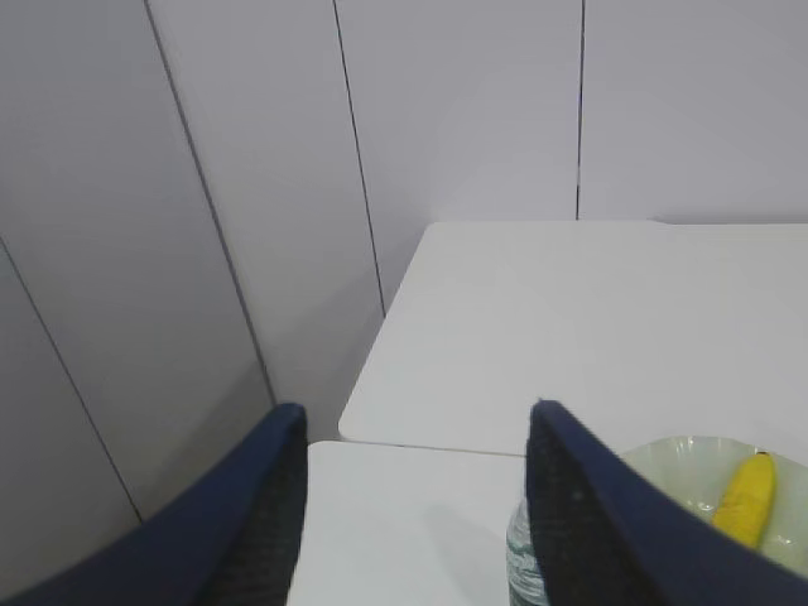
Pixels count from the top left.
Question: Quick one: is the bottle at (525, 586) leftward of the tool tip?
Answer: no

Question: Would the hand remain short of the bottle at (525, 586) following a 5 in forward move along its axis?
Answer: yes

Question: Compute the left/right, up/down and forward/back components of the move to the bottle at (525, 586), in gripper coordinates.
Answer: 3.2 in right, 11.3 in down, 9.3 in forward

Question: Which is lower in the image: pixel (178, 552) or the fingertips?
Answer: pixel (178, 552)

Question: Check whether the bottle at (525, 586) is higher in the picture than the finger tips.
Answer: no

